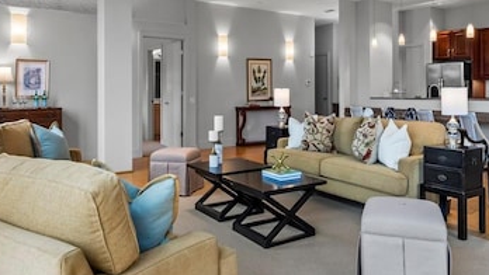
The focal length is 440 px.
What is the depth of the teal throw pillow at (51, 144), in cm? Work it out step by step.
Opposite edges: (33, 142), (68, 142)
Actual span ≈ 27.2 cm
Span in the image = 68 - 33 = 35 px
Depth = focal length · actual span / span in the image = 440 · 27.2 / 35 = 341.9 cm
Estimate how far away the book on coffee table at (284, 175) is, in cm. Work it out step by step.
Opposite edges: (261, 175), (302, 176)
Actual span ≈ 33.9 cm
Span in the image = √((302 - 261)² + (176 - 175)²) = 41 px
Depth = focal length · actual span / span in the image = 440 · 33.9 / 41 = 363.8 cm
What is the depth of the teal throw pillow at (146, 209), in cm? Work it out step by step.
Opposite edges: (151, 181), (151, 250)
Actual span ≈ 27.3 cm
Span in the image = 250 - 181 = 69 px
Depth = focal length · actual span / span in the image = 440 · 27.3 / 69 = 174.1 cm
